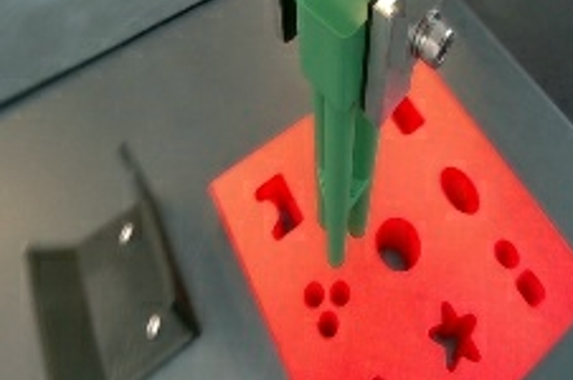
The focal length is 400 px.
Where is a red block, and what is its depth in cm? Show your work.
Location: (482, 285)
Edges: (282, 354), (523, 185)
Size in the image = sqrt((523 - 282)**2 + (354 - 185)**2) = 294 px
True size ~ 22.8 cm
Depth = focal length * true size / size in the image = 400 * 22.8 / 294 = 31.0 cm
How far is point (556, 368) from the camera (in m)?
0.326
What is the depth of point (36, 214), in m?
0.388
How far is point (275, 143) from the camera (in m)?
0.362
